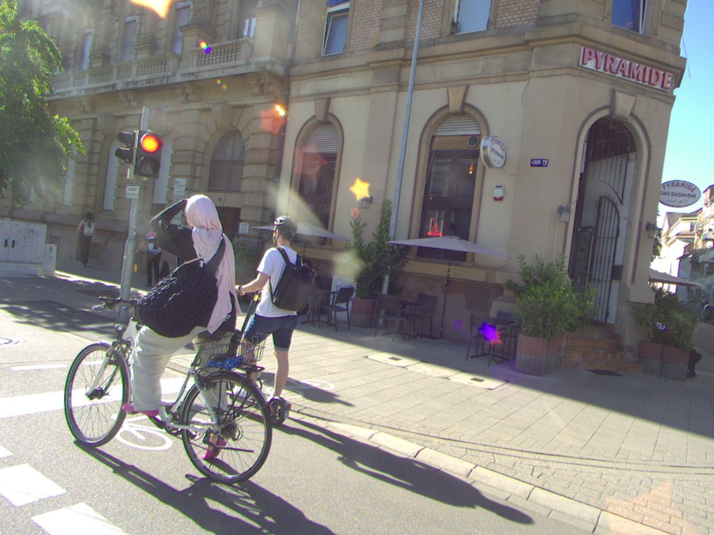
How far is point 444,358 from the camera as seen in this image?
8558 millimetres

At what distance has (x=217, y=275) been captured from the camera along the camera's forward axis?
335cm

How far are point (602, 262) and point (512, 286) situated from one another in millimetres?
2663

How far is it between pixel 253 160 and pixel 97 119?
875 cm

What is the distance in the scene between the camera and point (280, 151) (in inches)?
560

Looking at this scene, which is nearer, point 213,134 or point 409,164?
point 409,164

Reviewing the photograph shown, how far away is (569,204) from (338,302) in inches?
222

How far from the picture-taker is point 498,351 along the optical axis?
31.8 ft

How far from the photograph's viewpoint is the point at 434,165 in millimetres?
11715

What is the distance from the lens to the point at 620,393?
290 inches

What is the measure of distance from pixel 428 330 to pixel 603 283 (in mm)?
4056

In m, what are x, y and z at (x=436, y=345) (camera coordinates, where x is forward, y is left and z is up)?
(9.73, -1.60, -1.52)

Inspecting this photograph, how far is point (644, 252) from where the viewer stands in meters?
9.92

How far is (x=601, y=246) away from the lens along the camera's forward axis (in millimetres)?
10751

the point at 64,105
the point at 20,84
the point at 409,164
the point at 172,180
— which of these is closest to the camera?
the point at 409,164

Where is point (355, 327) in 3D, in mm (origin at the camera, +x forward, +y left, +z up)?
(10938, 22, -1295)

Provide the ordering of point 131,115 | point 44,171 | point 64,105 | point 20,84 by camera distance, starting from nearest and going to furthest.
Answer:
point 20,84, point 44,171, point 131,115, point 64,105

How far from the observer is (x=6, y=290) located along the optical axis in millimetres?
11322

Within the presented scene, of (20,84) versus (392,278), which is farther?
(20,84)

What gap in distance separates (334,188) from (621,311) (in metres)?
9.09

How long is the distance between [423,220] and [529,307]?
4.08 m

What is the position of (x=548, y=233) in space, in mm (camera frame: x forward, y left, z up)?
(9445, -3815, 654)

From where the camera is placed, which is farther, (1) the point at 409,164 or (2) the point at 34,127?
(2) the point at 34,127
